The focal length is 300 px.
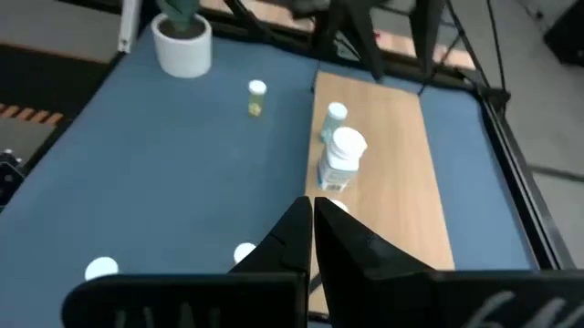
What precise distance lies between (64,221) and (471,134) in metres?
0.682

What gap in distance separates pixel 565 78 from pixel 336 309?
339.5cm

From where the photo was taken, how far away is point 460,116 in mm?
612

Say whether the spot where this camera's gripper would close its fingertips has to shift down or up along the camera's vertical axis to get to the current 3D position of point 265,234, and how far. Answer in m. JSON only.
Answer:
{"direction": "down", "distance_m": 0.076}

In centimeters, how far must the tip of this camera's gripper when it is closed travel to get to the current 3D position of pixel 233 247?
29.3

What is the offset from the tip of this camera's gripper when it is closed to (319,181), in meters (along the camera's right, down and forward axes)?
(0.028, 0.006, 0.280)

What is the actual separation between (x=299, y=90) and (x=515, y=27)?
3.413 meters

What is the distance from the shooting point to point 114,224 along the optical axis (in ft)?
1.197

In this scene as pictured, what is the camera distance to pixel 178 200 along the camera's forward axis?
0.398m

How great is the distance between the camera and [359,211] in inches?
15.26

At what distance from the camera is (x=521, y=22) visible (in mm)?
3002

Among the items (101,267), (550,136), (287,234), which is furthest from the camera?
(550,136)

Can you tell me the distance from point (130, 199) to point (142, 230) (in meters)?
0.048

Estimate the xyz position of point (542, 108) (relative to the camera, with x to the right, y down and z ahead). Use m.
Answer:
(1.846, -0.393, 2.157)

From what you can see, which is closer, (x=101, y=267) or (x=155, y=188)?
(x=101, y=267)

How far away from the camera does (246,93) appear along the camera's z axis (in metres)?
0.541

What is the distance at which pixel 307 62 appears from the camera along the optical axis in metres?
0.627

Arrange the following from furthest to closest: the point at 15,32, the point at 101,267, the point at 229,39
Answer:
the point at 15,32 → the point at 229,39 → the point at 101,267

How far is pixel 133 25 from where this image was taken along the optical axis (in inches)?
21.72

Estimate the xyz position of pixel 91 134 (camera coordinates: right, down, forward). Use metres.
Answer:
(-0.289, -0.041, 0.431)

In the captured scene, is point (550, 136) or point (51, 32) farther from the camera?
point (550, 136)

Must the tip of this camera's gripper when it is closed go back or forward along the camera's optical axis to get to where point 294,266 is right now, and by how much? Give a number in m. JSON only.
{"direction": "back", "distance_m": 0.049}

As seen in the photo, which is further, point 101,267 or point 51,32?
point 51,32

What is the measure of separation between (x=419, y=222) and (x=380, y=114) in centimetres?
19.7

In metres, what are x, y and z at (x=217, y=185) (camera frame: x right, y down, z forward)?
(-0.102, 0.032, 0.422)

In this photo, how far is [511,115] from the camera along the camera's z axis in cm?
204.1

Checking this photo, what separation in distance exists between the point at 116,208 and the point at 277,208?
20.8 centimetres
